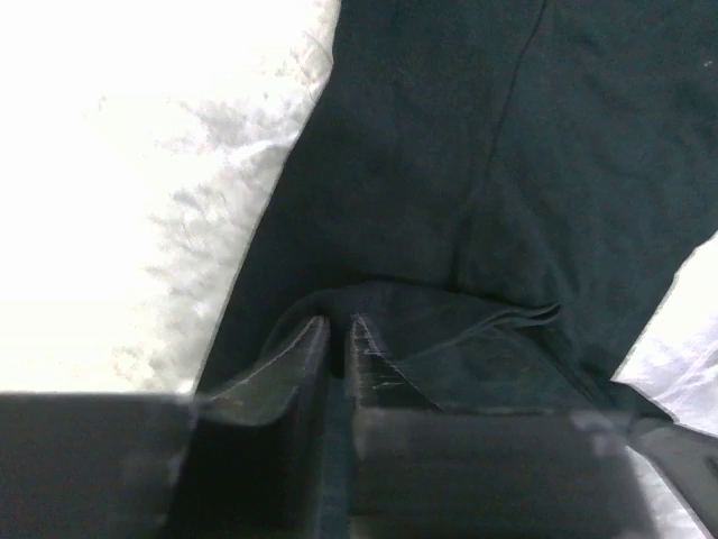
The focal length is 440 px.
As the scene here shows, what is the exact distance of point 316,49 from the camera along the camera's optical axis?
0.162 meters

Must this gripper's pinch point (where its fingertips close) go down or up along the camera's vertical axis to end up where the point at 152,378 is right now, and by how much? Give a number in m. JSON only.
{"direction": "down", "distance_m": 0.027}

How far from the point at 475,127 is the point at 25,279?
0.606 ft

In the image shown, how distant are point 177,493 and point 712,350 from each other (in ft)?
1.414

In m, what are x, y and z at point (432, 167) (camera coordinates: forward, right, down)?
(0.189, 0.032, -0.045)

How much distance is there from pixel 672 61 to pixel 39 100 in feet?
0.883

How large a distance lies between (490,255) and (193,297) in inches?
5.47

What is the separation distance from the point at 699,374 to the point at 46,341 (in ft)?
1.431

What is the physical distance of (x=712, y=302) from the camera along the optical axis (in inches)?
12.52

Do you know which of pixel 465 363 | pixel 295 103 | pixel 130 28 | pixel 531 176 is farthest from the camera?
pixel 465 363

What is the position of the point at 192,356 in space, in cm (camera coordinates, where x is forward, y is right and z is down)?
(18.7, -7.0, 3.6)

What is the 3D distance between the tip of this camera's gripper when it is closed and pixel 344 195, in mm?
58

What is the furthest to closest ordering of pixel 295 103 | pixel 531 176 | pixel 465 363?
1. pixel 465 363
2. pixel 531 176
3. pixel 295 103

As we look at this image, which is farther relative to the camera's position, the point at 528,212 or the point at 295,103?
the point at 528,212

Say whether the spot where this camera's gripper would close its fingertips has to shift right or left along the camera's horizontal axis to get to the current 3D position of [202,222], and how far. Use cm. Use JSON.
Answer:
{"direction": "left", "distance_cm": 5.4}

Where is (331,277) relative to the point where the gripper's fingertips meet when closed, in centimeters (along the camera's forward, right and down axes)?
(4.4, -0.5, -1.5)

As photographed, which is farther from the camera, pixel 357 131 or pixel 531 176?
pixel 531 176

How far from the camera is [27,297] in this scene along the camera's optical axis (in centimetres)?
15.6

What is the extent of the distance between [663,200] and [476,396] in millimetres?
153

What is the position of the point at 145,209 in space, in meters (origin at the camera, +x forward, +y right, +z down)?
(0.160, -0.078, -0.023)

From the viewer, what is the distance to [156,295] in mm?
173

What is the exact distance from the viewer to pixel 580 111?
20.6cm

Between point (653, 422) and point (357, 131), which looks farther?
point (653, 422)

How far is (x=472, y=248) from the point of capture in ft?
0.694

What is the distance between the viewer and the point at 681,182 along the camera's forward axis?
0.244m

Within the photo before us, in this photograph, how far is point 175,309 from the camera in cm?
17.7

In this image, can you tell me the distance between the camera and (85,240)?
15.7 centimetres
